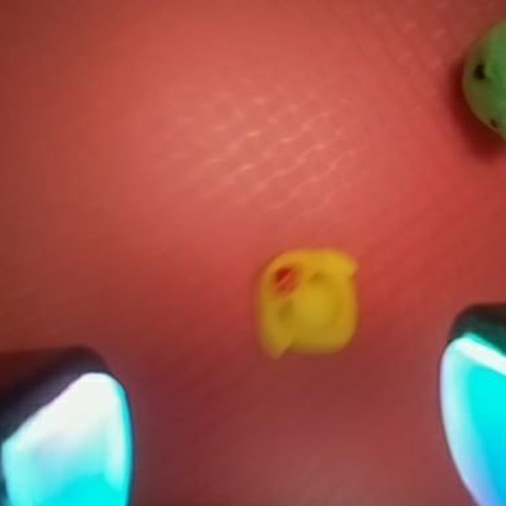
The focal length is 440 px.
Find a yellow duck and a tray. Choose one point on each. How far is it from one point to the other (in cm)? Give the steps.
Yellow duck: at (307, 302), depth ≈ 14.3 cm
Tray: at (153, 135), depth ≈ 14.1 cm
Offset in the image plane ≈ 7.4 cm
Depth offset = 14.3 - 14.1 = 0.2 cm
Straight-line distance = √(offset in the image plane² + depth offset²) = √(7.4² + 0.2²) = 7.4 cm
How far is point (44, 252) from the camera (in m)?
0.136
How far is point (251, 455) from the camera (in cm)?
14.3
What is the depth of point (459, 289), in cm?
15.4
